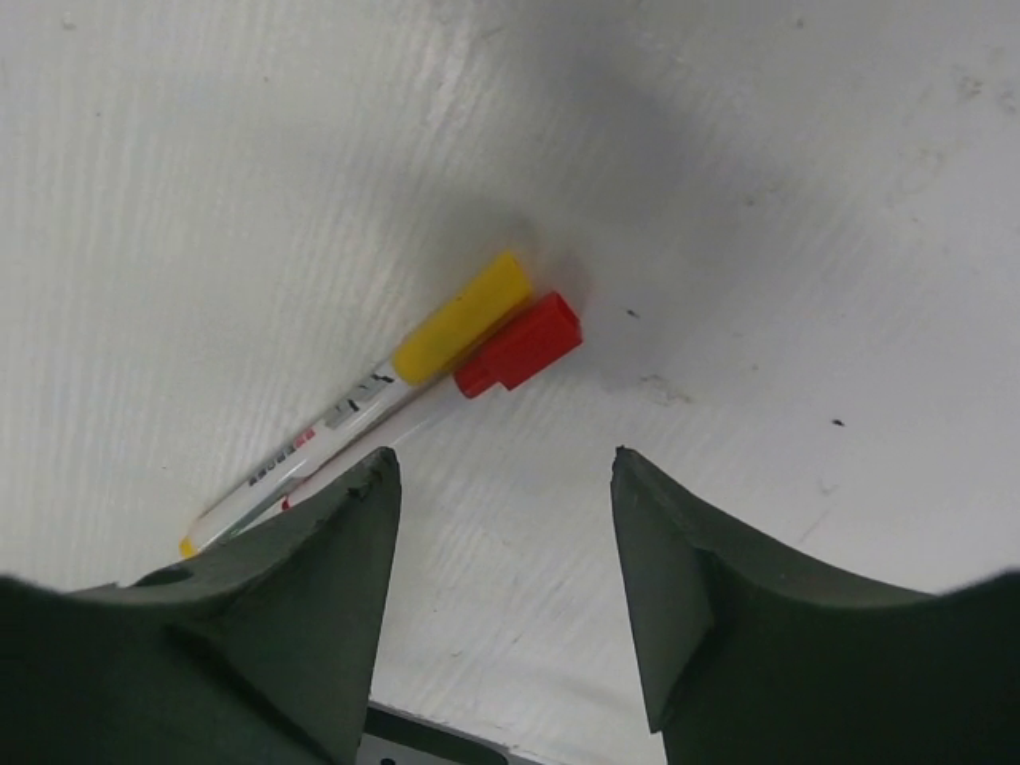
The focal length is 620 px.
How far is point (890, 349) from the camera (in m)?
0.159
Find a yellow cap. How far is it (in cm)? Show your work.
Location: (501, 287)
Edges: (401, 377), (523, 270)
Size in pixels = sqrt((523 - 401)**2 + (377 - 270)**2) = 162 px
Real size ~ 4.2 cm
Distance = focal length * real size / size in pixels = 620 * 4.2 / 162 = 16.1 cm
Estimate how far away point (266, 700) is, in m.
0.069
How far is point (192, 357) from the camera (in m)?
0.170
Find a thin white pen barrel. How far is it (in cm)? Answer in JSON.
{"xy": [380, 391], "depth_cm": 16.3}
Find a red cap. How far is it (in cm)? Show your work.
Location: (544, 333)
Edges: (460, 390), (573, 312)
Size in pixels = sqrt((573 - 460)**2 + (390 - 312)**2) = 137 px
Real size ~ 3.5 cm
Distance = focal length * real size / size in pixels = 620 * 3.5 / 137 = 15.8 cm
